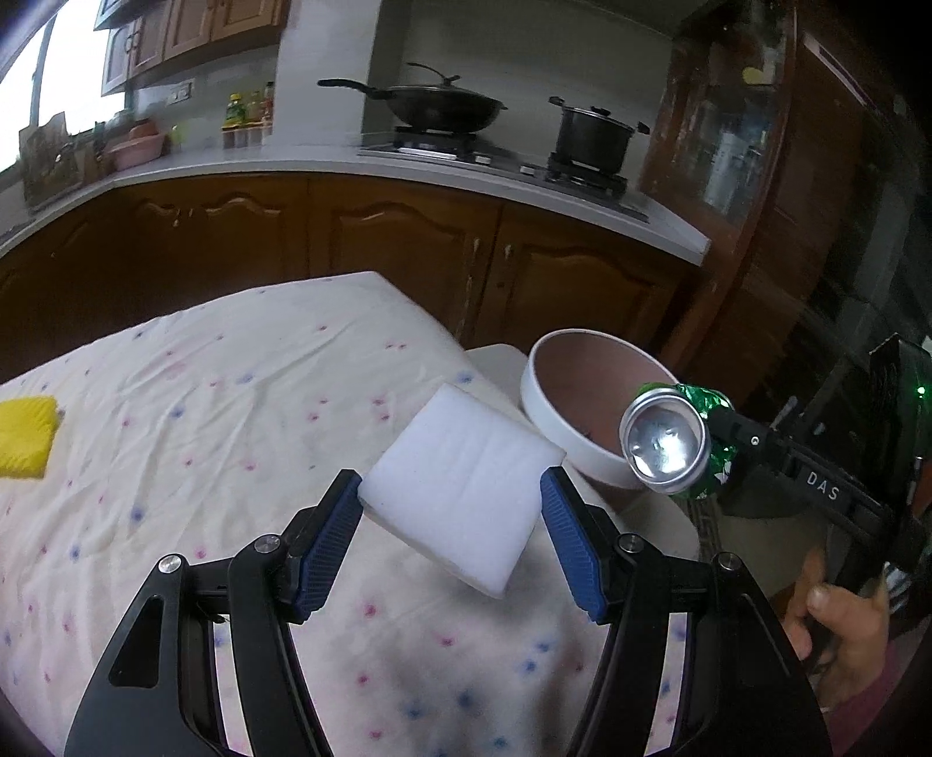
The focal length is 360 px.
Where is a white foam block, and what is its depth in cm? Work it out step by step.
Pixel: (460, 485)
Edge pixels: (397, 439), (533, 528)
Apparent size = √((533 - 397)² + (528 - 439)²) = 163 px
Actual size ≈ 5.3 cm
Depth = focal length · actual size / apparent size = 360 · 5.3 / 163 = 11.7 cm
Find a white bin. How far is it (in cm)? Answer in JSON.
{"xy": [558, 427], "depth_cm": 28.0}
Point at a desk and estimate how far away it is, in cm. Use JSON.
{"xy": [191, 419], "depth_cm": 24.1}
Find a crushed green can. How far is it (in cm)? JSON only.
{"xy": [670, 439], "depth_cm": 15.1}
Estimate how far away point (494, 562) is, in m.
0.10
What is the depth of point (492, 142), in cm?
99.6
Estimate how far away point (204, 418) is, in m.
0.24
